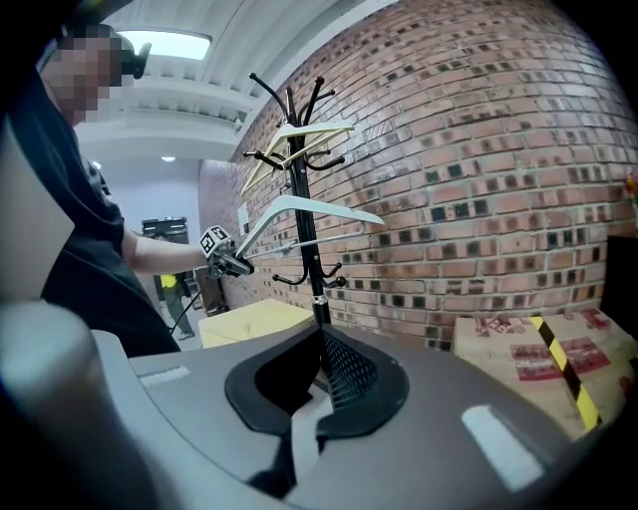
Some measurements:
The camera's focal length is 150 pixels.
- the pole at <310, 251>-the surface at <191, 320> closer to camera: The pole at <310, 251>.
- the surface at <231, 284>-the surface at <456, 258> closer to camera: The surface at <456, 258>.
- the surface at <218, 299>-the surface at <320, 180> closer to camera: The surface at <320, 180>.
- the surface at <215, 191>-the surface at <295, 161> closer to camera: The surface at <295, 161>.
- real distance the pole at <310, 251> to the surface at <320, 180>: 0.47 m.
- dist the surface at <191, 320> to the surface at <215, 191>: 2.73 m.
